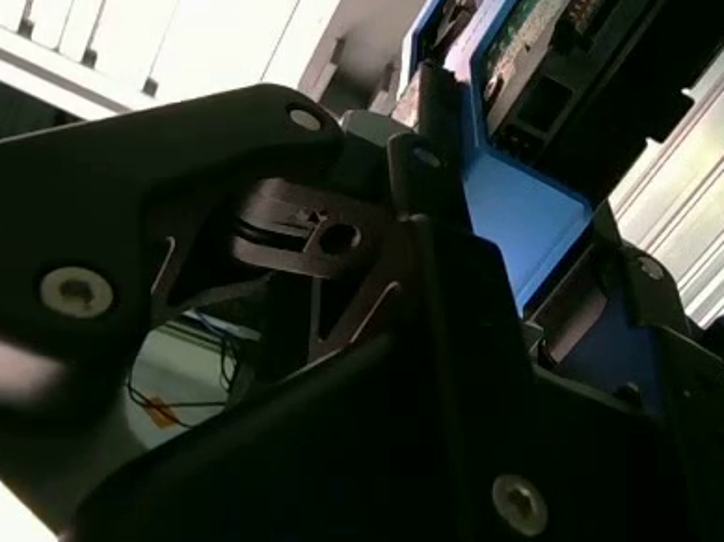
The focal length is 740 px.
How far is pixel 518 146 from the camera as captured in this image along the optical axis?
0.129m

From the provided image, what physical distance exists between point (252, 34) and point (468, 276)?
1.308 ft

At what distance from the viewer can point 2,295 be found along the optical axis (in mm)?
70

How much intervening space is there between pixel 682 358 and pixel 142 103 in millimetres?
450

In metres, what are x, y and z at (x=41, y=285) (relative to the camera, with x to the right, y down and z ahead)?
(-0.029, 0.001, 0.072)

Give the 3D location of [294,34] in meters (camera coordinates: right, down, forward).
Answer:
(-0.041, -0.146, 0.450)

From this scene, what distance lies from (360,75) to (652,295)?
0.362 metres

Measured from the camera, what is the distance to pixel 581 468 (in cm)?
8.0

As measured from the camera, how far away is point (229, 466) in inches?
2.62

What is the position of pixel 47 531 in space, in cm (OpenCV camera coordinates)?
(-2.7, 2.2, 6.8)

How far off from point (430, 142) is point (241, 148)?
0.110ft

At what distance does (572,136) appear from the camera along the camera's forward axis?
126 millimetres

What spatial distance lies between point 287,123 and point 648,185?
43.7 centimetres

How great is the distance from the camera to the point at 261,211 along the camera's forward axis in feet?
0.349

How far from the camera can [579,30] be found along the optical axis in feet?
0.385

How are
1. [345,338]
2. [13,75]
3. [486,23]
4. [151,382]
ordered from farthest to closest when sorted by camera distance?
[151,382] → [13,75] → [486,23] → [345,338]

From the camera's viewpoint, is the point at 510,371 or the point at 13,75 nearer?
the point at 510,371

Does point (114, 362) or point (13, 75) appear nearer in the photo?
point (114, 362)

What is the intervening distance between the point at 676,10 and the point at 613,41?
1.1cm

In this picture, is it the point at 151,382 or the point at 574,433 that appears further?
the point at 151,382

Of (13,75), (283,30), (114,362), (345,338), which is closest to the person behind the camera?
(114,362)

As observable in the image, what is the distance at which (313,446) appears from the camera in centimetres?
7.1

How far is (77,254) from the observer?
7.6 cm
